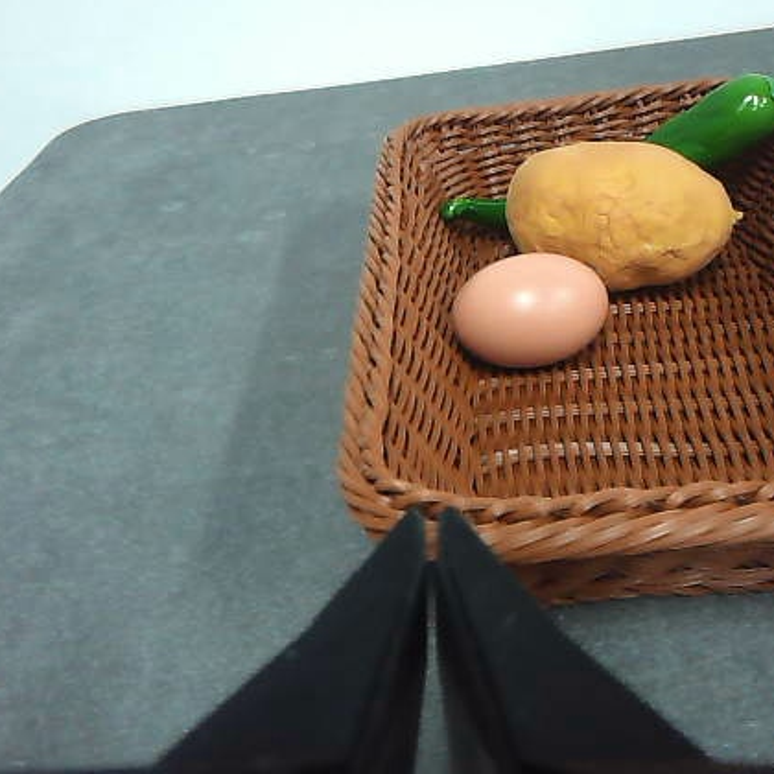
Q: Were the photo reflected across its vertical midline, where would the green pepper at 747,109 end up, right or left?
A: left
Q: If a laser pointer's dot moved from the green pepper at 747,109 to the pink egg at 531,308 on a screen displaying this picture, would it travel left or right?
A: left
